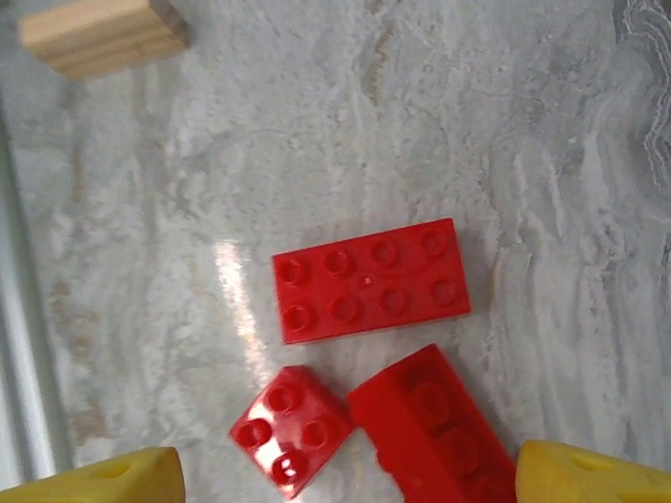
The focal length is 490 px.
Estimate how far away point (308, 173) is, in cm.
19.3
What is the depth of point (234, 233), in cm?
19.7
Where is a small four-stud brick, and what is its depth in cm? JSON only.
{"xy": [291, 428], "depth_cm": 16.3}
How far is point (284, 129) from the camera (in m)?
0.198
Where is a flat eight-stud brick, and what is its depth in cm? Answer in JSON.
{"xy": [368, 282], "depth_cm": 16.2}
